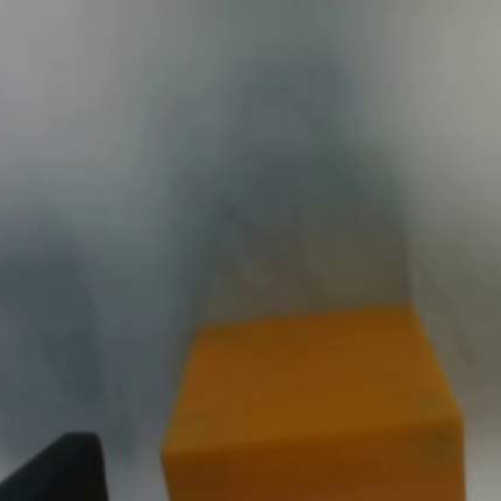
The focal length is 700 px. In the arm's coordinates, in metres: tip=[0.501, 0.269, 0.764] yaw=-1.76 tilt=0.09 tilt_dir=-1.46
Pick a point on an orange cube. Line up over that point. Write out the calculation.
Orange cube: at (316, 407)
Going straight down, the gripper lands at: (352, 455)
Gap right in the picture ~ -0.007 m
Gap up in the picture ~ 0.015 m
Picture right, in the arm's axes = (cos(yaw), sin(yaw)) = (cos(-1.76), sin(-1.76)) = (-0.188, -0.982)
Picture up, in the arm's axes = (-sin(yaw), cos(yaw)) = (0.982, -0.188)
Move = gap right * picture right + gap up * picture up = -0.007 * (-0.188, -0.982) + 0.015 * (0.982, -0.188) = (0.016, 0.004) m
New position = tip + move = (0.501, 0.269) + (0.016, 0.004) = (0.517, 0.273) m
Length of the move = sqrt(0.016**2 + 0.004**2) = 0.016 m
Lined up before the move (within 0.02 m)? 0.016 < 0.02, so yes
